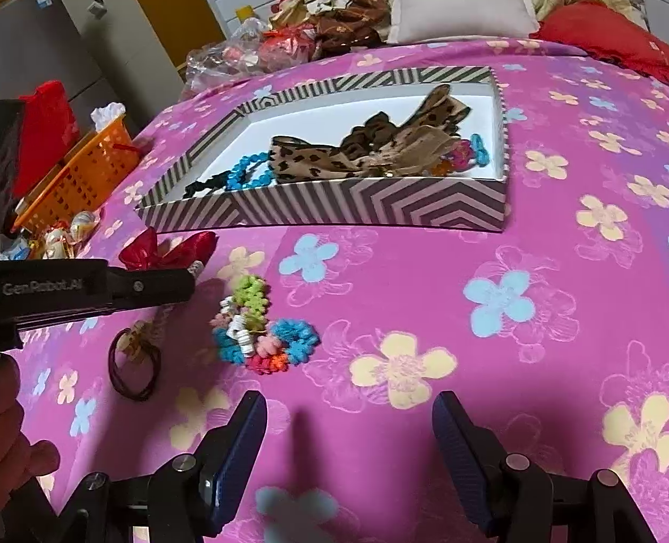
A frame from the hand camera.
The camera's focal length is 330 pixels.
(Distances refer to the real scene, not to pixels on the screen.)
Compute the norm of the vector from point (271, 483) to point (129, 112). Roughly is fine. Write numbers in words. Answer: one thousand eight hundred ninety-two millimetres
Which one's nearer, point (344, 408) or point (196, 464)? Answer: point (196, 464)
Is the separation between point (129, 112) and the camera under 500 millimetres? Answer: no
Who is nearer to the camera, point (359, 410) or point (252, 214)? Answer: point (359, 410)
